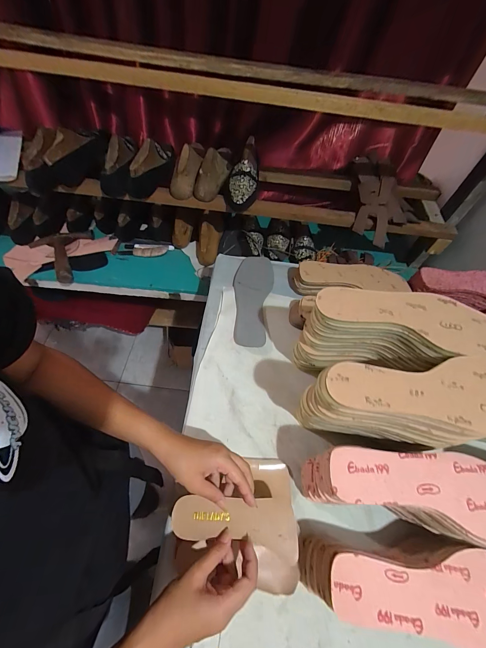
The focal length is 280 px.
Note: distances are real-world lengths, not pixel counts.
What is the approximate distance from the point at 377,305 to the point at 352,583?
318 mm

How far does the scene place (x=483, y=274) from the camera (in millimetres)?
600

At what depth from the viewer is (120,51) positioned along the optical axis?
1.823ft

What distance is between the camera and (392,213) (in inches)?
27.24

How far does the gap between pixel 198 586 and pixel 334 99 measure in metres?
0.72

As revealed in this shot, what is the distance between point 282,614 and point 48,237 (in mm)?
993

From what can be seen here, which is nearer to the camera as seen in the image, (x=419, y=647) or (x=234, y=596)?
(x=234, y=596)

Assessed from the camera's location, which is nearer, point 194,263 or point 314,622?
point 314,622

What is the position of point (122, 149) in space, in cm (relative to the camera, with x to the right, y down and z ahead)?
(-29.3, -42.3, 67.5)

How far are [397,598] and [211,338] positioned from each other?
0.43 m

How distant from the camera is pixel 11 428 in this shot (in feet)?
0.55

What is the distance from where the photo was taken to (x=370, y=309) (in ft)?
1.19

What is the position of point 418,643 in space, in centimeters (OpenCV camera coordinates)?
(21.6, 39.5, 34.4)

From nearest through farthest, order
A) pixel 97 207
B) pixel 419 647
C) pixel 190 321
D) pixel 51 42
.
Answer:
pixel 419 647 → pixel 51 42 → pixel 97 207 → pixel 190 321

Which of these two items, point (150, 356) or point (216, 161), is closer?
point (216, 161)

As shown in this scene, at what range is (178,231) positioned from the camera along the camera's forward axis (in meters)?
0.82

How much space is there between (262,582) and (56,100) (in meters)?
1.10

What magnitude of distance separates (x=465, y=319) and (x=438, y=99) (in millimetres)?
583

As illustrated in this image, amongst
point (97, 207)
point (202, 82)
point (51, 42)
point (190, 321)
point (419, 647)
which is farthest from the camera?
point (190, 321)

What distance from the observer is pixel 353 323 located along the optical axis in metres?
0.36

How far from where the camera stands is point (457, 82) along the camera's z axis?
2.054 feet

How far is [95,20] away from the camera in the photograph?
0.68 m

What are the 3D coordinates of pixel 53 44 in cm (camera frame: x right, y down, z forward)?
(-37.5, -55.4, 55.2)
